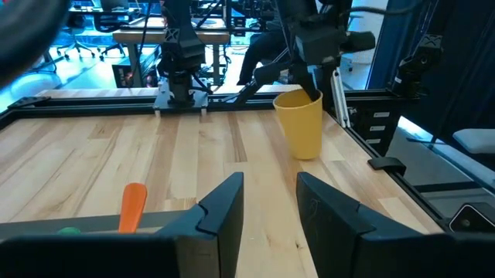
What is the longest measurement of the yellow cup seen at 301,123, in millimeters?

122 mm

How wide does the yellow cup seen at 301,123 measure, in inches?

2.6 in

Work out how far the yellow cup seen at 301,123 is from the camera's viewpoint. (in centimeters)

40.3 cm

